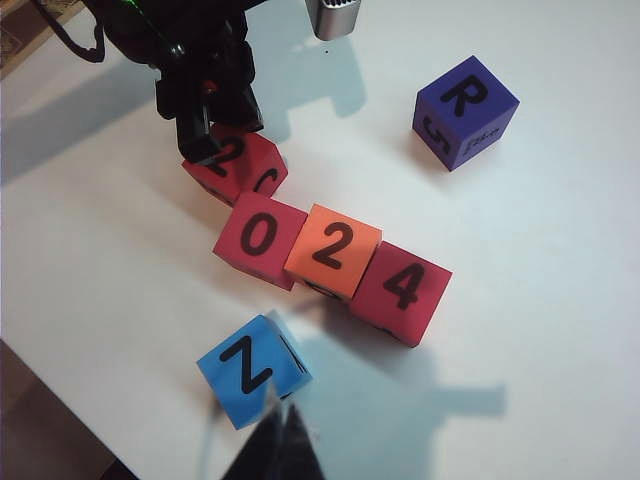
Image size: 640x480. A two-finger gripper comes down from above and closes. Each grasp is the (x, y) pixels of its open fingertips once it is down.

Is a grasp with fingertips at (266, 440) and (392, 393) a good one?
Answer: No

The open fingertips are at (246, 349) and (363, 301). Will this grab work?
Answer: No

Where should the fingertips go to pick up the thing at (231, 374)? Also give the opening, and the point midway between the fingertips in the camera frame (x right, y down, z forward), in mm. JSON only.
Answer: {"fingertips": [[217, 404], [304, 336]], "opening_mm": 74, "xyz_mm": [-44, 91, 314]}

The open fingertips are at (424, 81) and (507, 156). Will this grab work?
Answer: Yes

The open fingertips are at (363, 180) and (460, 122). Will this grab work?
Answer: No

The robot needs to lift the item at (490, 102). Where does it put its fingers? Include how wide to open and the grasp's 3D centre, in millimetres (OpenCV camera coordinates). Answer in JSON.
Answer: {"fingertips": [[412, 98], [504, 146]], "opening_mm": 80, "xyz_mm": [101, -90, 352]}

